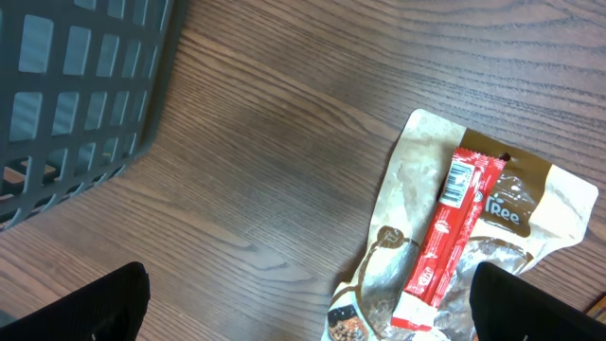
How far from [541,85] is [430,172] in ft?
0.34

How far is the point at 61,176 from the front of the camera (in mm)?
190

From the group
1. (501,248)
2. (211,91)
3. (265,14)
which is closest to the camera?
(501,248)

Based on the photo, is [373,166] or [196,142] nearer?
[373,166]

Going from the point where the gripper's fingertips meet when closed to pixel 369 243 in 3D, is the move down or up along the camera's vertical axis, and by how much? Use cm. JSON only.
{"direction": "down", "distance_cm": 3.2}

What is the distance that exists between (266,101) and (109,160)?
0.439 feet

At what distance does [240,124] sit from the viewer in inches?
11.15

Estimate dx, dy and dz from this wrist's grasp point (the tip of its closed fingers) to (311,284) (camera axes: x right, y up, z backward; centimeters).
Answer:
(0.9, -7.9, -21.0)

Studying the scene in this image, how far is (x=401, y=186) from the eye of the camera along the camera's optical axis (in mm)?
259

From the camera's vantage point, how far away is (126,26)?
19.6cm

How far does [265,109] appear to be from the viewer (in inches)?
10.86

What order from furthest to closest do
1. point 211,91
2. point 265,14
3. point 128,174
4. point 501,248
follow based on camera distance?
1. point 128,174
2. point 211,91
3. point 265,14
4. point 501,248

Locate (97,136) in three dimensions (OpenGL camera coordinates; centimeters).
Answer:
(-14.2, 2.4, -20.9)

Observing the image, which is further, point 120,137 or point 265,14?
point 265,14

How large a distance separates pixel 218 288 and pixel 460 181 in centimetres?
26.0

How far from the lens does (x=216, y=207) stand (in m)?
0.31

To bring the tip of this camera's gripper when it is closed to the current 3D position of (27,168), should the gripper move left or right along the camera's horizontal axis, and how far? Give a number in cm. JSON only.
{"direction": "left", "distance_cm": 14.8}

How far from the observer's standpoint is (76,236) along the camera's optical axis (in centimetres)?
35.3

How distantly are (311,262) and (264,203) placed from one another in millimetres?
74

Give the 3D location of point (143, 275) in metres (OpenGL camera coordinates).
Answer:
(-0.051, -0.033, -0.096)

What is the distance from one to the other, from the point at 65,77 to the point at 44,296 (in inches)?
14.32

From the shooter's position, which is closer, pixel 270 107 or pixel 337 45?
pixel 337 45

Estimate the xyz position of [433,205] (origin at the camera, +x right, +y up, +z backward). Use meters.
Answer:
(0.103, -0.027, -0.244)

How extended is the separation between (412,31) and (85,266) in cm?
42.6

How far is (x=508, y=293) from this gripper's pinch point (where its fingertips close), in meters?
0.06

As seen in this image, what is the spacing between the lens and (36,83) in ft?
0.49

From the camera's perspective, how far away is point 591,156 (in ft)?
0.77
